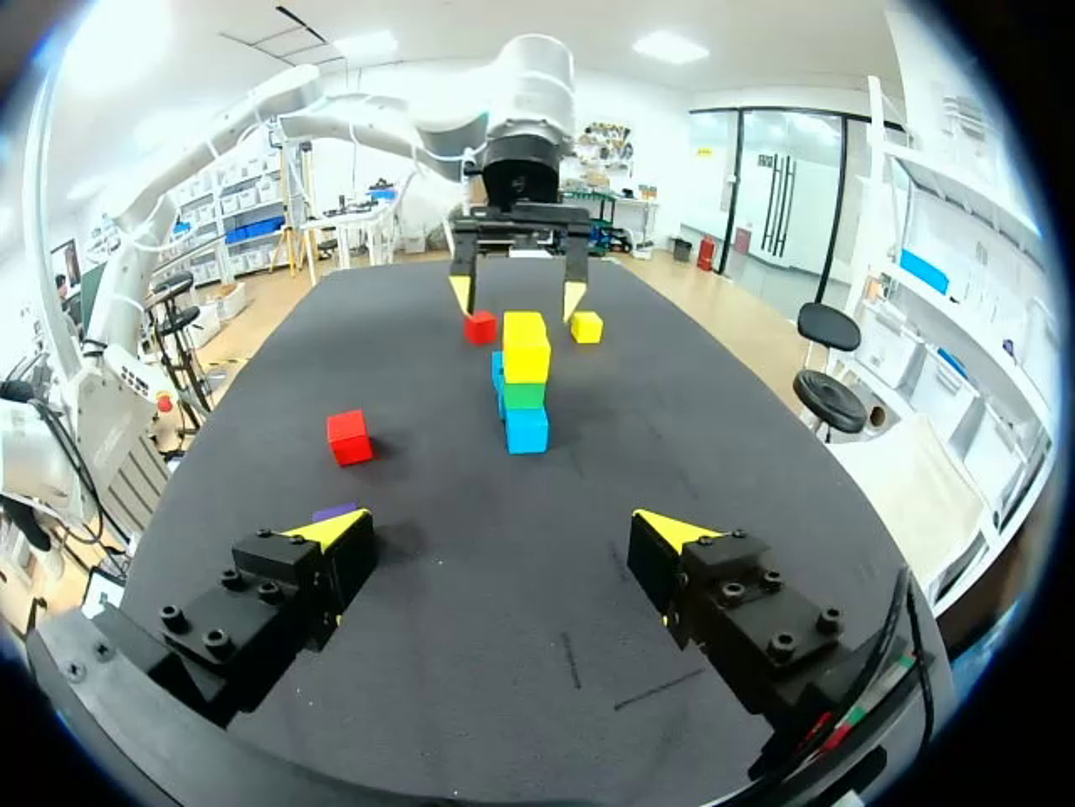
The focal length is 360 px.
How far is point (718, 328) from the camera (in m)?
2.430
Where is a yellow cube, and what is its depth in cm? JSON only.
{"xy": [588, 327], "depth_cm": 43.0}
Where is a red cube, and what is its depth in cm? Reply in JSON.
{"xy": [348, 437], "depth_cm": 24.6}
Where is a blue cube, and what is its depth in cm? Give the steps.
Pixel: (528, 424)
Endpoints: (506, 431), (548, 431)
Size in the image = 548 - 506 = 42 px
Real size ~ 3.2 cm
Distance from the camera = focal length * real size / size in the image = 360 * 3.2 / 42 = 27.4 cm
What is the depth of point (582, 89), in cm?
312.8
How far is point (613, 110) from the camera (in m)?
3.309
